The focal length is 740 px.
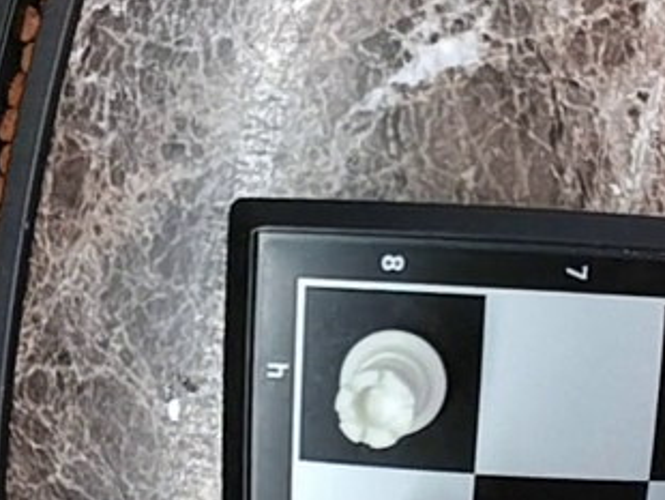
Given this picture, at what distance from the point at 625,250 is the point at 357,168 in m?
0.054

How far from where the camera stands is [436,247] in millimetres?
125

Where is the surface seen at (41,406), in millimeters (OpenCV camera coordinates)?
(-67, 35, 157)

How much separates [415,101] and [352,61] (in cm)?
1.5

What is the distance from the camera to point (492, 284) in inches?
4.84

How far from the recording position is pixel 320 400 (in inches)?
5.04

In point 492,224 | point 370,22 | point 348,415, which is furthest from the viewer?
point 370,22

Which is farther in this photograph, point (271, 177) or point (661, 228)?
point (271, 177)

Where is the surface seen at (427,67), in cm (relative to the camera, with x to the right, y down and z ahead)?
(1.9, -3.6, 14.2)

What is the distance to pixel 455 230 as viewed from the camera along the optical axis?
124 millimetres

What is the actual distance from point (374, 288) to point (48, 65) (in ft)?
0.307

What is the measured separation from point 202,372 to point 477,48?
86 mm

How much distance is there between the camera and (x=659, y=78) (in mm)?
133

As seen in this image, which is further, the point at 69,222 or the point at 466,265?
the point at 69,222

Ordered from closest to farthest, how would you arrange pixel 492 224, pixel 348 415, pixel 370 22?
pixel 348 415 → pixel 492 224 → pixel 370 22

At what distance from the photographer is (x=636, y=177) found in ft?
0.439

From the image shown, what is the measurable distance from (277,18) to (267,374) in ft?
0.238

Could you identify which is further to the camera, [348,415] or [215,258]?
[215,258]

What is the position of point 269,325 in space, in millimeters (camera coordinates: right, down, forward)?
(-11, 13, 130)

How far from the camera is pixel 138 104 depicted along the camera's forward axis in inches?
6.03

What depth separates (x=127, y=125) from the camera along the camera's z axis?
154 mm

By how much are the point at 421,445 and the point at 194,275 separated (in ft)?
0.192

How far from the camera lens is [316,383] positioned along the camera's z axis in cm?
12.8
